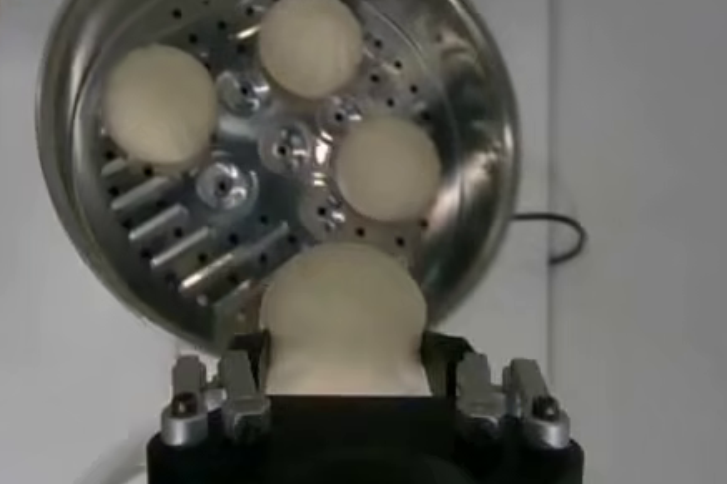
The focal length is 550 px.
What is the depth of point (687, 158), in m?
0.64
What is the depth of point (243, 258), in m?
0.37
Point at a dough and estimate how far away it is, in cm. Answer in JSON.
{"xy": [308, 29], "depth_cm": 36.9}
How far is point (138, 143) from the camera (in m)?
0.35
